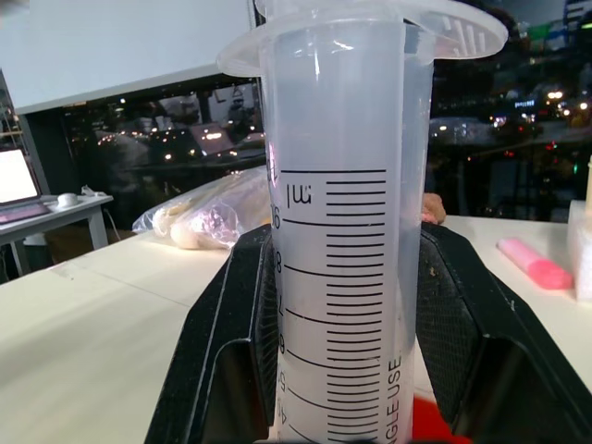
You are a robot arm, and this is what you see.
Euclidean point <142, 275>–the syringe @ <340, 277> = 0.496 m
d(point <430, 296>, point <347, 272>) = 0.021 m
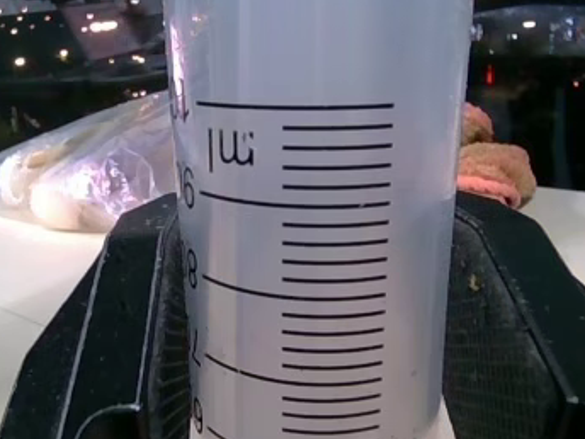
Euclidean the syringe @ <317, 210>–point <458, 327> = 0.025 m
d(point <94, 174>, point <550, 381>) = 0.536 m
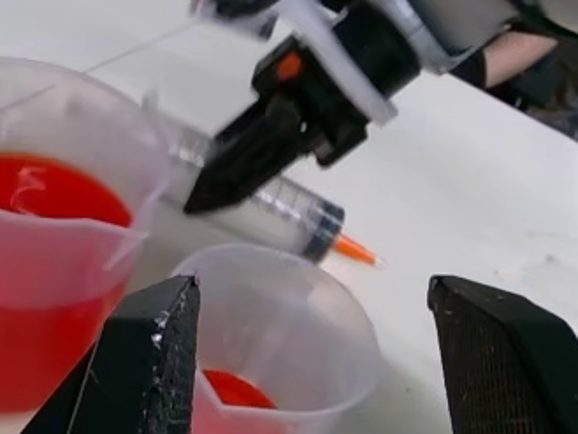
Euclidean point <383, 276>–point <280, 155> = 0.130 m
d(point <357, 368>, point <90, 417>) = 0.195 m
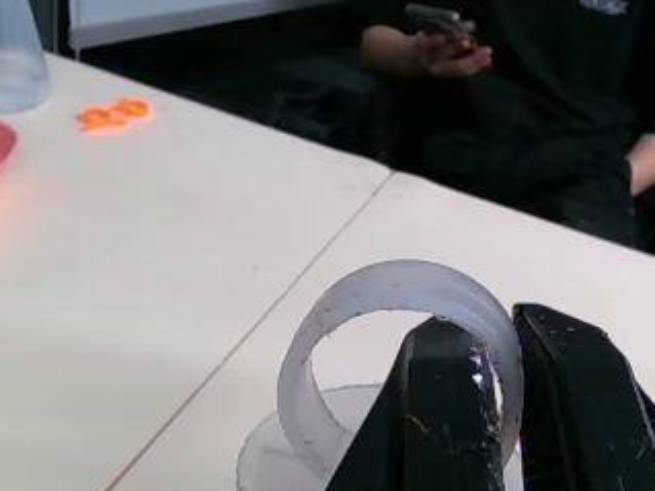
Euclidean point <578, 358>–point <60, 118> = 0.662 m
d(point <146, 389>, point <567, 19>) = 0.922 m
